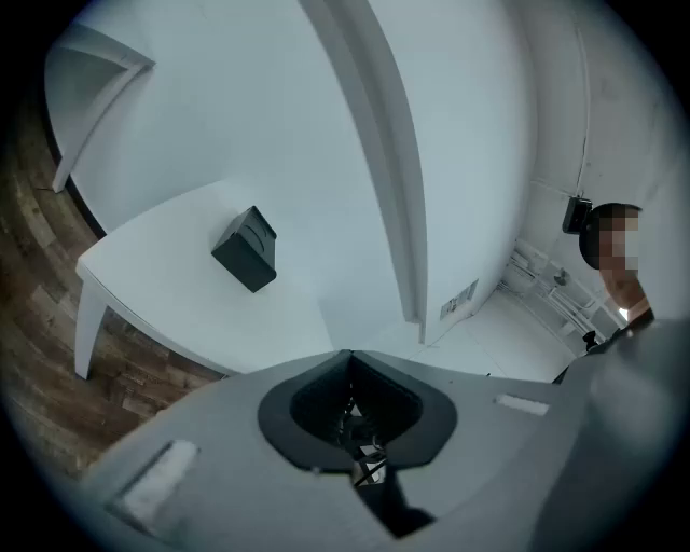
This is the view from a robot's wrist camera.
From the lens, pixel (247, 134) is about 404 millimeters away.
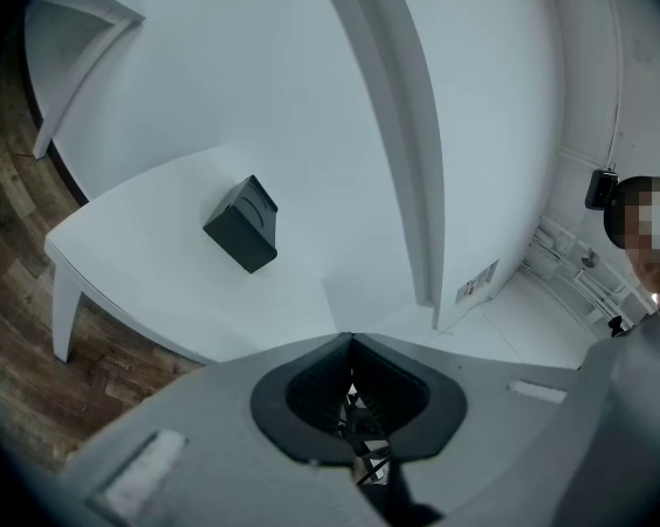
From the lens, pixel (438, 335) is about 1776 millimeters away.
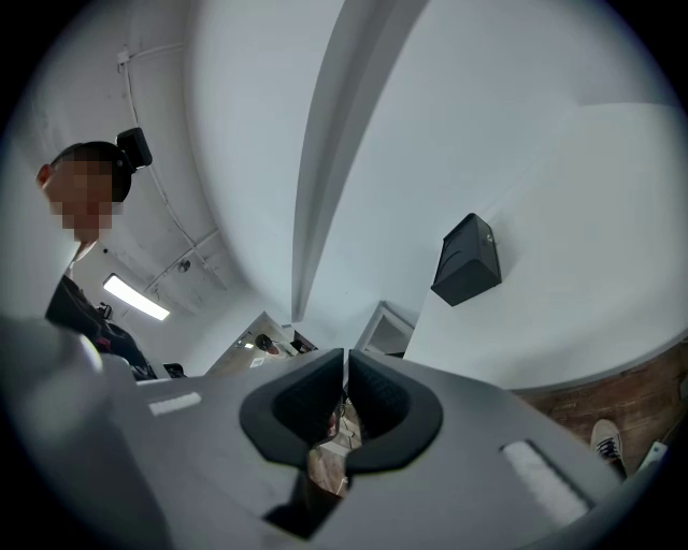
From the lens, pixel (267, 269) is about 1724 millimeters away.
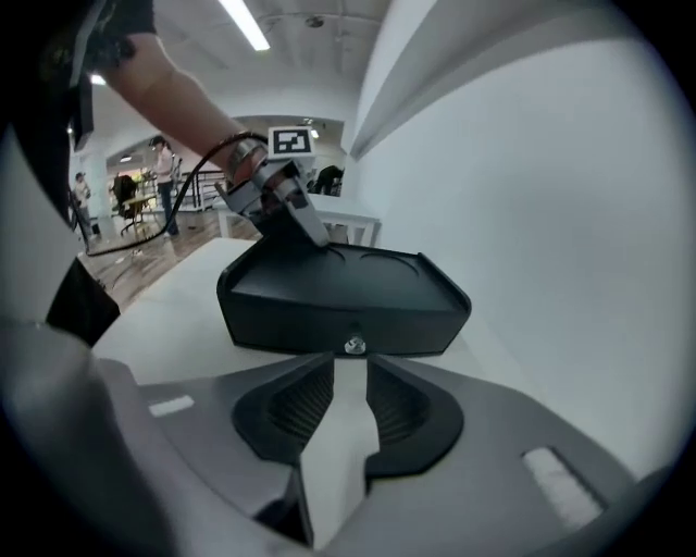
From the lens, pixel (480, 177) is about 264 millimeters away.
